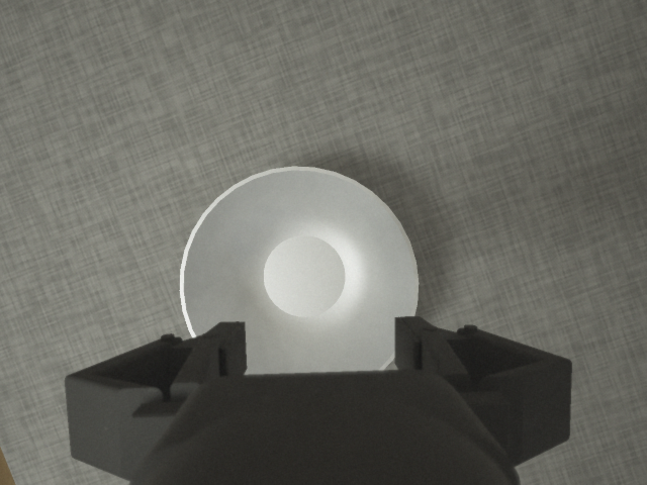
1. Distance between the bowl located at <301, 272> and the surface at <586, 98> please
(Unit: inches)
12.0in
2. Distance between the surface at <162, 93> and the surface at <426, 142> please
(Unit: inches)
9.9in
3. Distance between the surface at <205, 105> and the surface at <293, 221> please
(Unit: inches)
5.4in
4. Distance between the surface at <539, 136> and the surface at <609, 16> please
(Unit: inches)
4.8in
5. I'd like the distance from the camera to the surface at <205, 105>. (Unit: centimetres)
31.5cm
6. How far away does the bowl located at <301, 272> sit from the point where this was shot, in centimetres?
31.5cm
